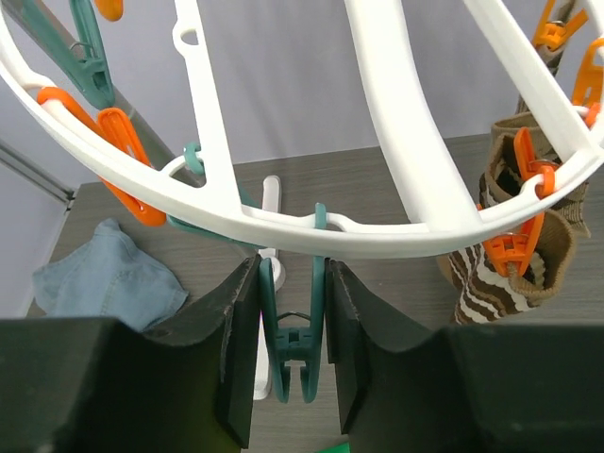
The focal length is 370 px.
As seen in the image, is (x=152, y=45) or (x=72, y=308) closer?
(x=152, y=45)

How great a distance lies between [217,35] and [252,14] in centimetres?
6.1

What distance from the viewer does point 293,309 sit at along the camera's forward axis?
1.879 feet

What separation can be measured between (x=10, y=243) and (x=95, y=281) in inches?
11.95

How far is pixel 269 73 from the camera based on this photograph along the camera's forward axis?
557mm

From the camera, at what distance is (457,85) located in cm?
55.5

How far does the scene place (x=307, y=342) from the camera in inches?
5.17

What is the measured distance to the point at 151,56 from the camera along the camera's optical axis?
0.546 metres

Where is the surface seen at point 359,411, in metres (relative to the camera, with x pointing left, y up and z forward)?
(-0.012, -0.039, 0.078)

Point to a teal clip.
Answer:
(292, 330)

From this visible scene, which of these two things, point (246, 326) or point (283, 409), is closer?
point (246, 326)

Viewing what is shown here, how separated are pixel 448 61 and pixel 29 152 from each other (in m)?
0.819

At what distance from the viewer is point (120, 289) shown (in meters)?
0.582

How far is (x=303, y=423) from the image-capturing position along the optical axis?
1.613 ft

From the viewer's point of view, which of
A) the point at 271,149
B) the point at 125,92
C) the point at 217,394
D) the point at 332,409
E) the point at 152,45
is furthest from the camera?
the point at 271,149

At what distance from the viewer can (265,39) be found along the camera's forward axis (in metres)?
0.508

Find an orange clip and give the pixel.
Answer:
[515, 246]

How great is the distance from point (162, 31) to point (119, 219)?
407 mm

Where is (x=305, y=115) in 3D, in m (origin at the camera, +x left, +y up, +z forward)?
(-0.003, 0.188, 0.629)
